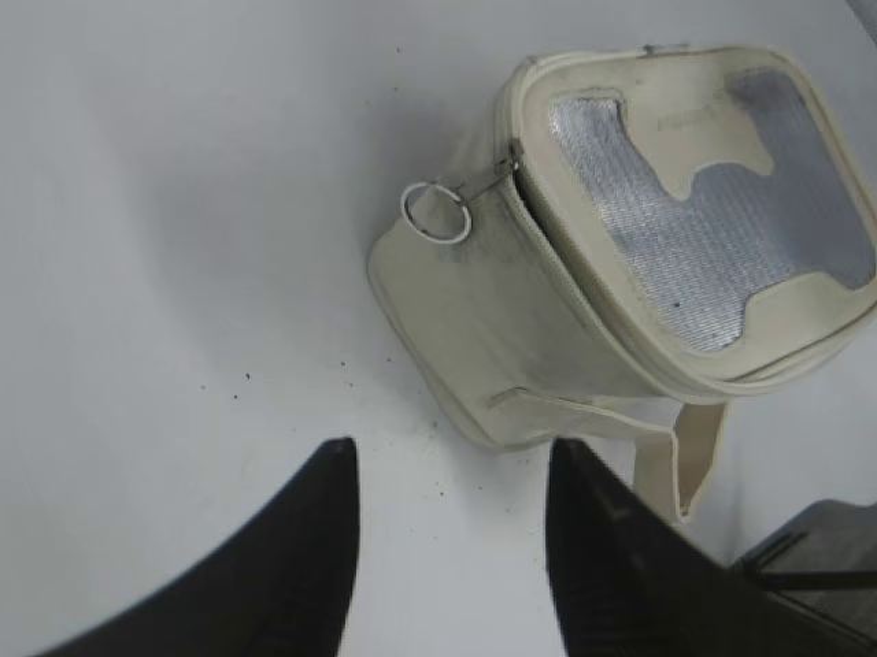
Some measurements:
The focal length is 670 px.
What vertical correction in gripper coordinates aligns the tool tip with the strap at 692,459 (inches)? down by 4.1 inches
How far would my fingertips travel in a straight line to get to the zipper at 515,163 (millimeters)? 141 millimeters
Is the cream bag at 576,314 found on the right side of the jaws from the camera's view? yes
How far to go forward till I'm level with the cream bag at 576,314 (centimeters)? 11.4 centimeters
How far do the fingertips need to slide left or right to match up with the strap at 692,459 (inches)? right by 4.5 inches
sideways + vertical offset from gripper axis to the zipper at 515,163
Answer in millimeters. right by 24 millimeters, then up by 35 millimeters
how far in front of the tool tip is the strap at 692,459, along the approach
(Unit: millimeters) 166 millimeters
